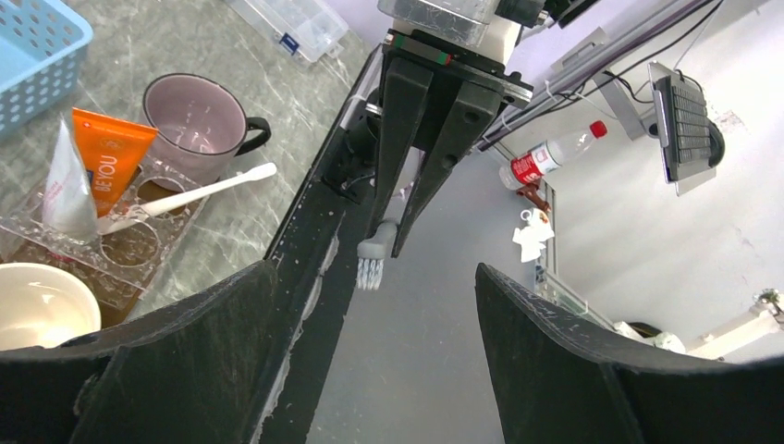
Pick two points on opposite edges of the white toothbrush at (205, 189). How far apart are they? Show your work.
True span ≈ 13.5 cm
Edge pixels: (98, 227), (274, 165)
Span in pixels = √((274 - 98)² + (227 - 165)²) = 187 px
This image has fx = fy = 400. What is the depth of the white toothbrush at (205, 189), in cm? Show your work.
Depth = focal length · true span / span in pixels = 400 · 13.5 / 187 = 28.9 cm
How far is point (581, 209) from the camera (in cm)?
135.4
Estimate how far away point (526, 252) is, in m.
0.833
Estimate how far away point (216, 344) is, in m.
0.099
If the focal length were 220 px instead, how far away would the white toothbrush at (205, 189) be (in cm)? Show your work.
Depth = focal length · true span / span in pixels = 220 · 13.5 / 187 = 15.9 cm
